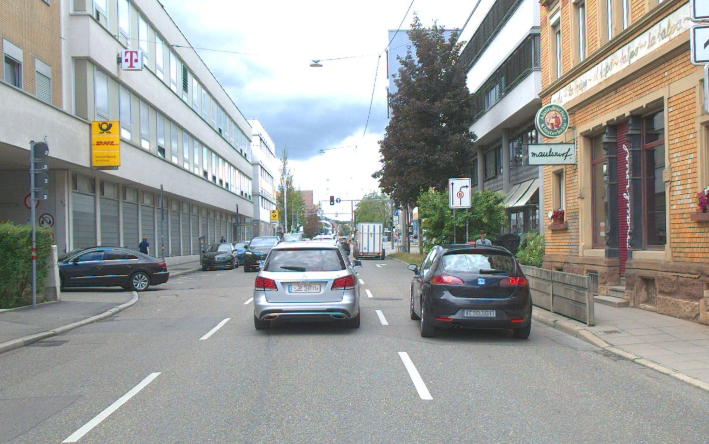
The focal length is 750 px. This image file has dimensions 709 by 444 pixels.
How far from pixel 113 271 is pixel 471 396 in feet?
62.5

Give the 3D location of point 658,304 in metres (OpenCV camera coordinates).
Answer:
(5.60, 1.44, 13.74)

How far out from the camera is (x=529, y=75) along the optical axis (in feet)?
113

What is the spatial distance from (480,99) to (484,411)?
40.1 m

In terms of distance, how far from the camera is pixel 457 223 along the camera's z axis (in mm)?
30902

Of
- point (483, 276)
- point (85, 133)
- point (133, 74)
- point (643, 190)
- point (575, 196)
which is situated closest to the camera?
point (483, 276)

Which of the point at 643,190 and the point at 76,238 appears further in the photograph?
the point at 76,238

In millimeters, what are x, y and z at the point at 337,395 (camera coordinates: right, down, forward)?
(-171, 1646, 7438)

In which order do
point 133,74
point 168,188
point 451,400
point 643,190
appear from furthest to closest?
point 168,188
point 133,74
point 643,190
point 451,400

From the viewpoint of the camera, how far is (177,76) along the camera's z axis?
4487 centimetres

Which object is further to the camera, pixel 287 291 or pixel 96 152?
pixel 96 152

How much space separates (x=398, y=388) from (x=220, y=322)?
744cm

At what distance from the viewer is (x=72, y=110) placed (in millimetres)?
28386

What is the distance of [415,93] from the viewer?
39.7 m

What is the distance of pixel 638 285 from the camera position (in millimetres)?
14615

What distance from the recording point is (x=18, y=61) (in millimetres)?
24235

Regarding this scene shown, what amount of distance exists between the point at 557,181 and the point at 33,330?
528 inches

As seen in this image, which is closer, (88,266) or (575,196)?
(575,196)

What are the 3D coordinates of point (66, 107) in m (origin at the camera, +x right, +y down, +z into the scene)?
(-10.76, -4.08, 28.27)

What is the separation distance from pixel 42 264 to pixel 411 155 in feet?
75.9

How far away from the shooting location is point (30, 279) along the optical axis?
58.9 ft

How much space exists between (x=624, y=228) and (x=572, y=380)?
8.73m

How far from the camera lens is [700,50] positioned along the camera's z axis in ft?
31.7
